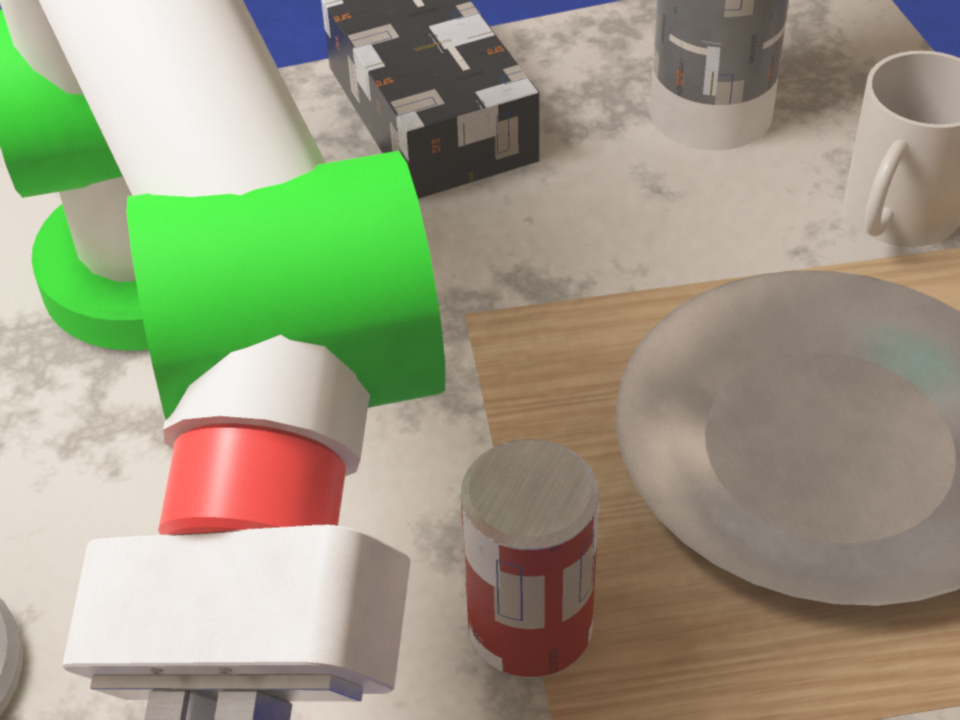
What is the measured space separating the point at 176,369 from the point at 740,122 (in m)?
0.575

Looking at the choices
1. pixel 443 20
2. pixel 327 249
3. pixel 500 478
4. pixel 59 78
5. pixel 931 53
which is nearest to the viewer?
pixel 327 249

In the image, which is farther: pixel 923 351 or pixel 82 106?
pixel 923 351

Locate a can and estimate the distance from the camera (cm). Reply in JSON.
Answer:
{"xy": [530, 556], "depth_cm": 72.7}

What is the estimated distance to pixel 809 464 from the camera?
0.897 m

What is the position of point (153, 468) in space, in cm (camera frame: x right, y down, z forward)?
(-19.1, 6.4, 91.4)

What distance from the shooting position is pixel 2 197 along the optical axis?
3.545 feet

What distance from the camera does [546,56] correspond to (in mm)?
1173

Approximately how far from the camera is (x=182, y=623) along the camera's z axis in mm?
596

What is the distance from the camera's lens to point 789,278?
97.5 centimetres

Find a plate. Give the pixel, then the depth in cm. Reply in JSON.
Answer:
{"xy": [804, 434], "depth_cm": 91.2}

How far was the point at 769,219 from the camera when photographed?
1.044m

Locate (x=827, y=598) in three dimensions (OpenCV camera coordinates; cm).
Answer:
(18.1, 12.4, 81.3)

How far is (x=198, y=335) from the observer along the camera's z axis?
0.615 meters

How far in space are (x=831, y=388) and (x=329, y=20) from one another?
0.452 meters

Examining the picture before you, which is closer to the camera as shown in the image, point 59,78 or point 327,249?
point 327,249

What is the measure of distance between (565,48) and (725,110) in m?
0.165

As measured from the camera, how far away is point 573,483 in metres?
0.743

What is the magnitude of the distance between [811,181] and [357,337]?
0.533 metres
